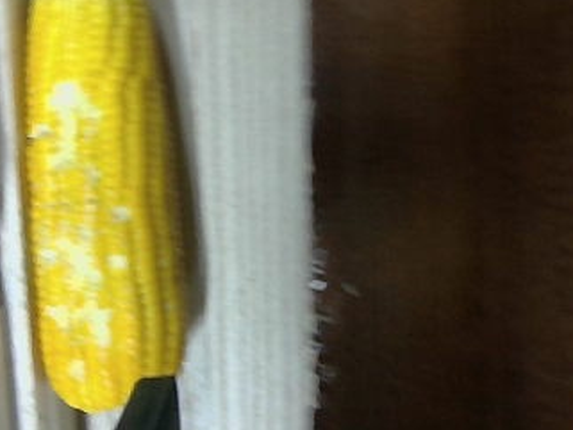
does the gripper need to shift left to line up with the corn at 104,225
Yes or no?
Yes.
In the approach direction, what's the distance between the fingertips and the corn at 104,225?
About 11.4 centimetres.
